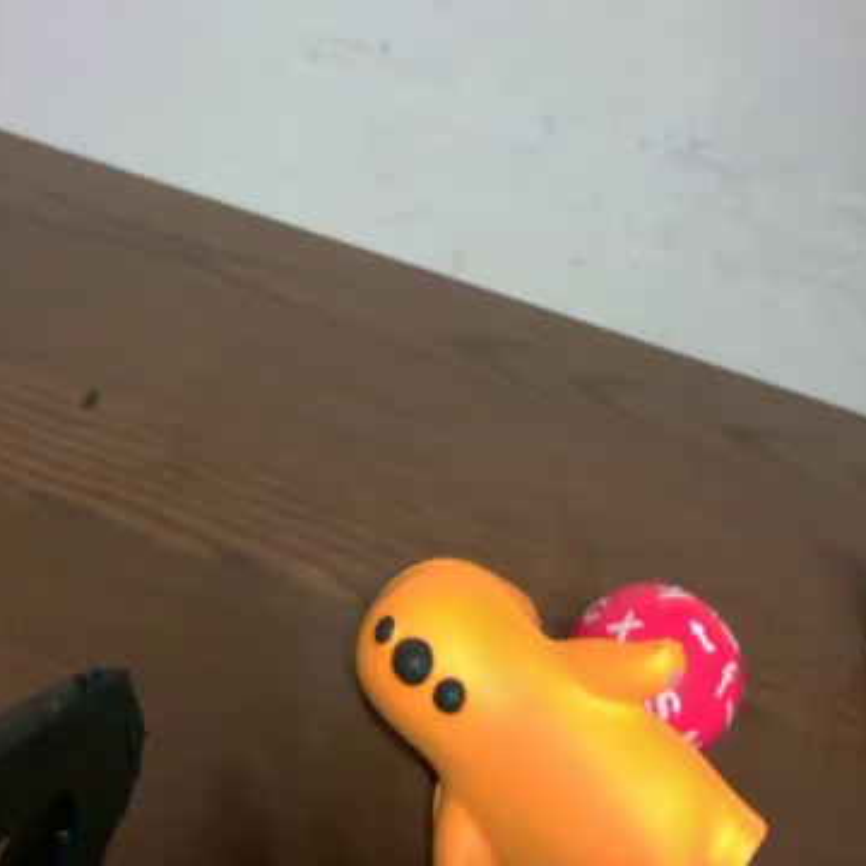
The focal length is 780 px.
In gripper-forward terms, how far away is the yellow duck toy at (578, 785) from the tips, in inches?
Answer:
The gripper's remaining advance to be level with the yellow duck toy at (578, 785) is 3 in.
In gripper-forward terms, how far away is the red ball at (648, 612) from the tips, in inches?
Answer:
The gripper's remaining advance to be level with the red ball at (648, 612) is 6 in.
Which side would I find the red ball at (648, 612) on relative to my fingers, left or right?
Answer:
Relative to the end effector, the red ball at (648, 612) falls on the right.
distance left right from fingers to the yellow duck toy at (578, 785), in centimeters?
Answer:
The arm's lateral step to align the jaws with the yellow duck toy at (578, 785) is 2 cm to the right.
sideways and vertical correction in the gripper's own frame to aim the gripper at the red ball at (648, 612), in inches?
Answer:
To center the red ball at (648, 612) on the tool axis, the gripper moves 2 in to the right and 4 in down.
